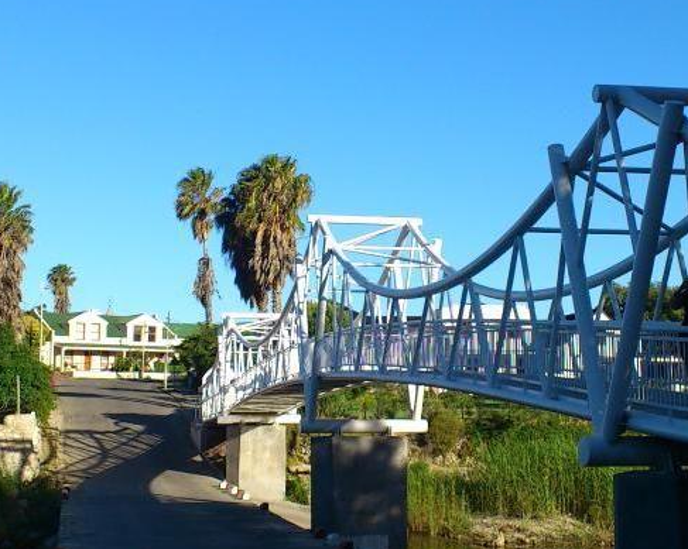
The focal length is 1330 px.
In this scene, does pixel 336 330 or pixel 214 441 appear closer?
pixel 336 330

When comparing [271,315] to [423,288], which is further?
[271,315]

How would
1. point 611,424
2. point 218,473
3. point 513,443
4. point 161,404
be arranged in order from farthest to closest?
point 161,404, point 218,473, point 513,443, point 611,424

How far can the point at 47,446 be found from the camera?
1995 inches

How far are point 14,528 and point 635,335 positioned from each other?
875 inches

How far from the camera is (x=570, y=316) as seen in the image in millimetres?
20160

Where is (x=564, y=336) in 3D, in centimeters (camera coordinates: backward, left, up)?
(-1824, -304, -86)

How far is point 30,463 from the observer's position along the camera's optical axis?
1742 inches

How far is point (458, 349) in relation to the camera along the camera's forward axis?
75.9ft

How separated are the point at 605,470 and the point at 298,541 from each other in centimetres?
1036

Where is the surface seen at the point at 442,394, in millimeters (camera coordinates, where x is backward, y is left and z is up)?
(-52362, -3905, -4739)

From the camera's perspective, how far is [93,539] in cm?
2929

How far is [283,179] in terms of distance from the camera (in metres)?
63.5

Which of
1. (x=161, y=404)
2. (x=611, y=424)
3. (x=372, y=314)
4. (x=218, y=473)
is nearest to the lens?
(x=611, y=424)

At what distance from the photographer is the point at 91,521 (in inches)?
1337

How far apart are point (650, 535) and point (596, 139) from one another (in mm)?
4531

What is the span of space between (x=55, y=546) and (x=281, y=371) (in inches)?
497

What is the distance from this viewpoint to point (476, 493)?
38.5 metres

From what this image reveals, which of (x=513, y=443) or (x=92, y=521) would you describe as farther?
(x=513, y=443)

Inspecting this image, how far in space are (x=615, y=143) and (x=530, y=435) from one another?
32.3 m

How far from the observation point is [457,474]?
4152cm

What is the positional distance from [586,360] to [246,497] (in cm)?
2989

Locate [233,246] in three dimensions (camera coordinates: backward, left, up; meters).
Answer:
(-64.39, 5.32, 1.37)
